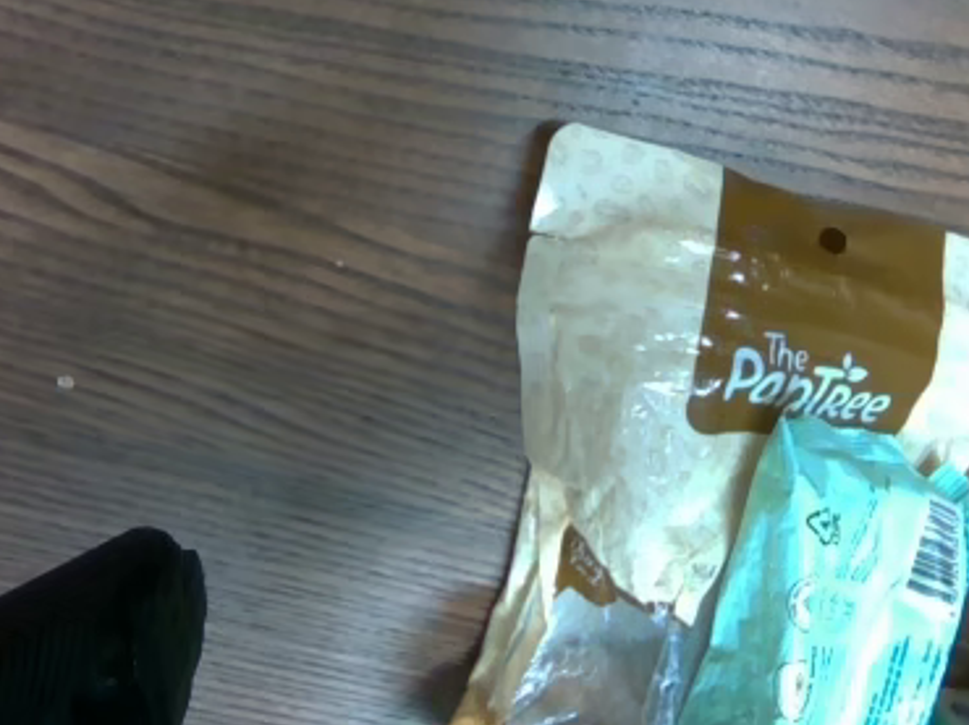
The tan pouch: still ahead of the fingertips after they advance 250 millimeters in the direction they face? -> no
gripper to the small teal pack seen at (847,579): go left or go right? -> right
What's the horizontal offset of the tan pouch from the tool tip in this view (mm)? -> right 32 millimeters
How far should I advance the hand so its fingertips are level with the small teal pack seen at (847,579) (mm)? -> 78 millimeters
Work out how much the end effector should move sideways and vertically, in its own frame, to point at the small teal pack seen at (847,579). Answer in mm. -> right 58 millimeters, down 79 millimeters
